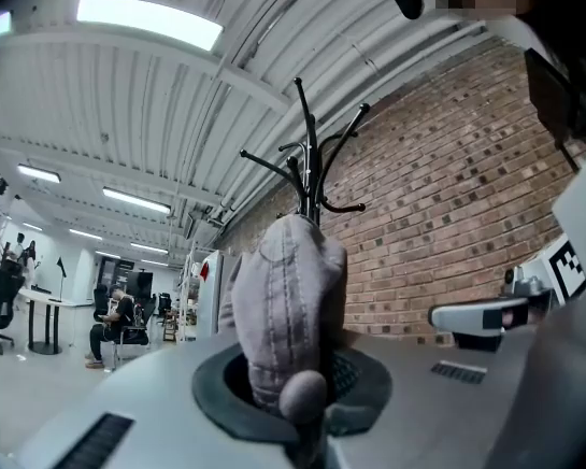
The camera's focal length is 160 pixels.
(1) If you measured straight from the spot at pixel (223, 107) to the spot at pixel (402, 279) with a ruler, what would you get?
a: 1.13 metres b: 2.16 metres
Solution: b
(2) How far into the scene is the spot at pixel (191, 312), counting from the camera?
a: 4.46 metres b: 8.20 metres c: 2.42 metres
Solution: c
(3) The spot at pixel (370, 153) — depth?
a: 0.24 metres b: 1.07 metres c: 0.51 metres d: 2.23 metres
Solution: b
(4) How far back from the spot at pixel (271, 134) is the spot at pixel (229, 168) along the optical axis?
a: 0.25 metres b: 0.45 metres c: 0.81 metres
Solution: c
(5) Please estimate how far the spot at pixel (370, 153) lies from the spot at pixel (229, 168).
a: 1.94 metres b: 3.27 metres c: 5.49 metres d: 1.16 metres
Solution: a
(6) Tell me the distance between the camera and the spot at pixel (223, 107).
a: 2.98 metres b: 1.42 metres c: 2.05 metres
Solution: b
